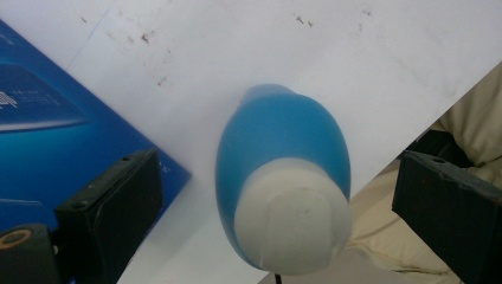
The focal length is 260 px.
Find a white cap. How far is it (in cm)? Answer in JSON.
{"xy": [294, 221], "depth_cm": 6.1}
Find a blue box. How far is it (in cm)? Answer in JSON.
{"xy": [65, 135], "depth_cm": 17.4}
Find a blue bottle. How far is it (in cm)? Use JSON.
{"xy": [283, 166], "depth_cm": 7.0}
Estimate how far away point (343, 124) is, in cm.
26.0
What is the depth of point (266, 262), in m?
0.067
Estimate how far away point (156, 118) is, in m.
0.256
